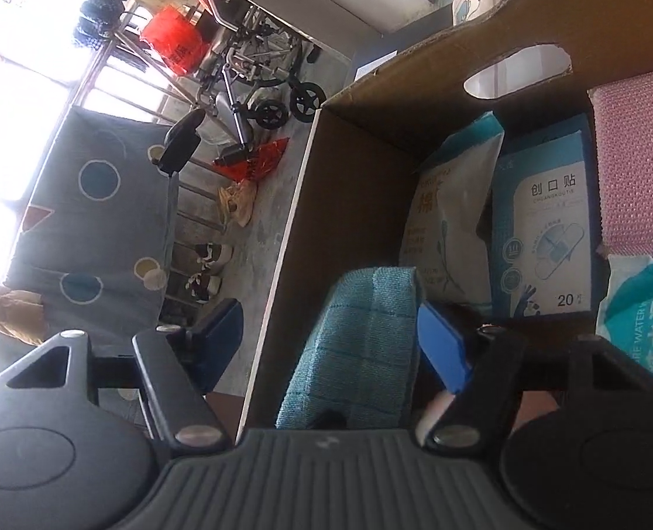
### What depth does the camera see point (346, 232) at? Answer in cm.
The scene depth at point (346, 232) is 36.5 centimetres.

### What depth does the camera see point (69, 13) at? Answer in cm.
The scene depth at point (69, 13) is 200.3 centimetres.

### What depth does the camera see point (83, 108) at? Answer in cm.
The scene depth at point (83, 108) is 207.7 centimetres.

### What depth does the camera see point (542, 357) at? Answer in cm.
The scene depth at point (542, 357) is 8.0 centimetres.

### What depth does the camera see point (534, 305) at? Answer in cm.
The scene depth at point (534, 305) is 24.6 centimetres.

